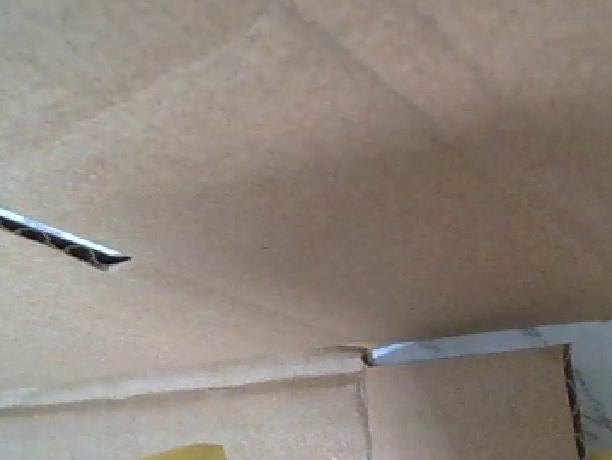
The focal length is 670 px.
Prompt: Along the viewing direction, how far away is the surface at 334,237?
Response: 78mm

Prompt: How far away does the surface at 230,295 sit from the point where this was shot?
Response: 99mm

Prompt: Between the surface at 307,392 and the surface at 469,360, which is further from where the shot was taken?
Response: The surface at 307,392

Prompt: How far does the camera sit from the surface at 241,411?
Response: 134mm

